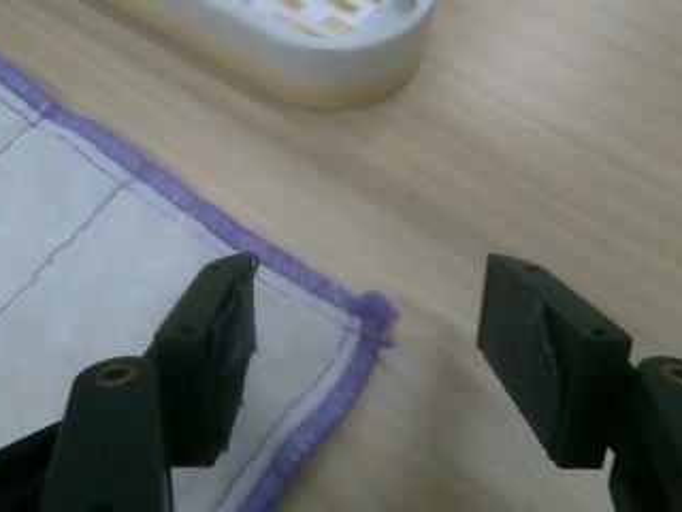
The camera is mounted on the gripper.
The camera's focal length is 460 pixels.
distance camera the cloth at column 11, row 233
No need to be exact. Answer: 13 centimetres from the camera.
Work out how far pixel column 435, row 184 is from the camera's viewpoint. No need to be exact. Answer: Close to 14 centimetres.
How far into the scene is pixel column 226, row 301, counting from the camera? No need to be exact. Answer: 8 centimetres or so.
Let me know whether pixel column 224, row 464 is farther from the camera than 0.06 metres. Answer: Yes
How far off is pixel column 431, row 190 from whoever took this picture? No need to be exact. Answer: About 14 centimetres from the camera.
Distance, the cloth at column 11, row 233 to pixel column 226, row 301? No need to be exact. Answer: It comes to 9 centimetres.
